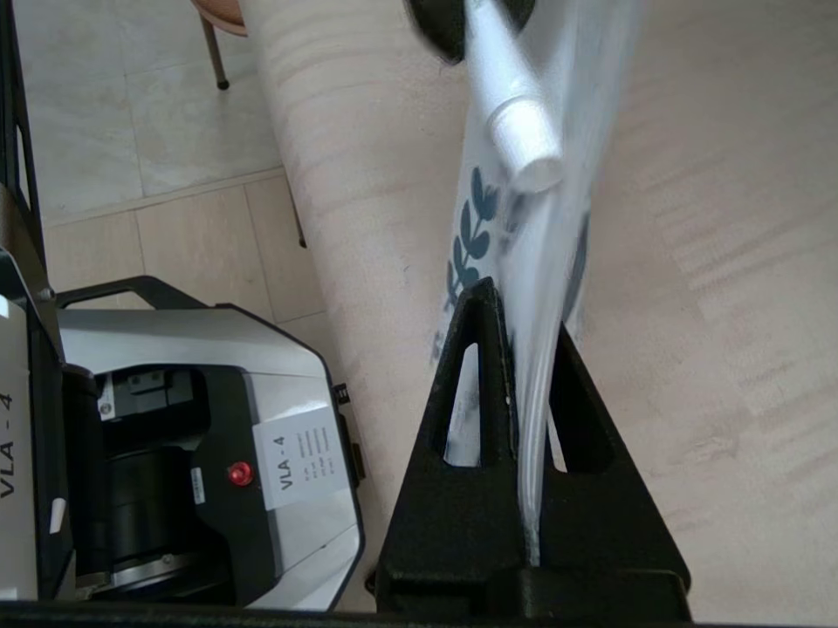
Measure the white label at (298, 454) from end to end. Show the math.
Physical size ≈ 10.6 cm
Endpoints: (288, 416), (310, 499)
Size in the image = sqrt((310 - 288)^2 + (499 - 416)^2) = 86 px
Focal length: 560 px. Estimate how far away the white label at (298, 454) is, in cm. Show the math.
Distance = focal length * physical size / size in the image = 560 * 10.6 / 86 = 69.0 cm
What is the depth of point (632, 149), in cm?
23.1
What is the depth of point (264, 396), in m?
0.713
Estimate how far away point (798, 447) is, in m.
0.182
